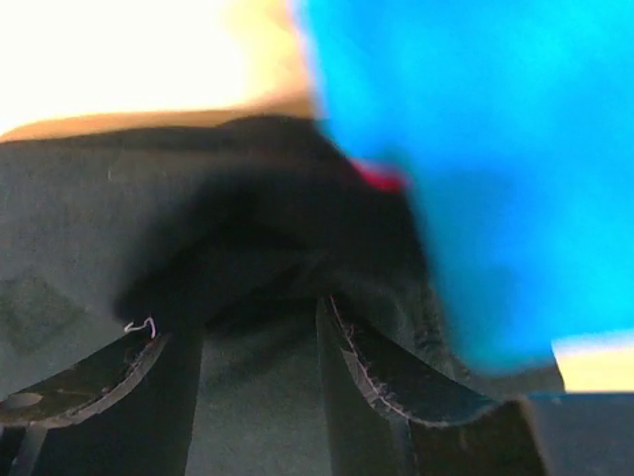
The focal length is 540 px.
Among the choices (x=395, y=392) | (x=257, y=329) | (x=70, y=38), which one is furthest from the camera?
(x=257, y=329)

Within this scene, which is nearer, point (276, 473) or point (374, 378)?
point (374, 378)

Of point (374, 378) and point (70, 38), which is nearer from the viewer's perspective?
point (374, 378)

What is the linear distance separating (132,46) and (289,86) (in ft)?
0.136

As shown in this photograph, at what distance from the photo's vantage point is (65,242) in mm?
147

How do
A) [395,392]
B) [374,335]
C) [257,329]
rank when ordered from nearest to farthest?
[395,392] → [374,335] → [257,329]

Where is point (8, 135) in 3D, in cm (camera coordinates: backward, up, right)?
(-14.3, 2.9, -8.6)

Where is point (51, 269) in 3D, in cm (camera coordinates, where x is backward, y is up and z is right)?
(-15.1, -0.9, -7.7)

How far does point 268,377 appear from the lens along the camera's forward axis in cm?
16.0

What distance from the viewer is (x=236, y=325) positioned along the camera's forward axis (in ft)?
0.505

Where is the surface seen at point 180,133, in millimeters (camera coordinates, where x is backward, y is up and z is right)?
(-139, 27, -36)

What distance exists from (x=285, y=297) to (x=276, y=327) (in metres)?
0.011

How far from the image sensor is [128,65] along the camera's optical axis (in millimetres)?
135

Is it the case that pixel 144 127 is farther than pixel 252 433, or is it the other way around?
pixel 252 433

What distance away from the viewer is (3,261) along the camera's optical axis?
0.150 m

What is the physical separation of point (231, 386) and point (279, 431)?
0.066ft

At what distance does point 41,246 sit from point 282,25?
0.298 ft

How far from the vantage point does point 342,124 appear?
12.2cm

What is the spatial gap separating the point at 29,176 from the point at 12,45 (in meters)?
0.035

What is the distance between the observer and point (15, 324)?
0.514 ft

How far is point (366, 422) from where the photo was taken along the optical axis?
2.78 inches

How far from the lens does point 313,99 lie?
0.443 ft
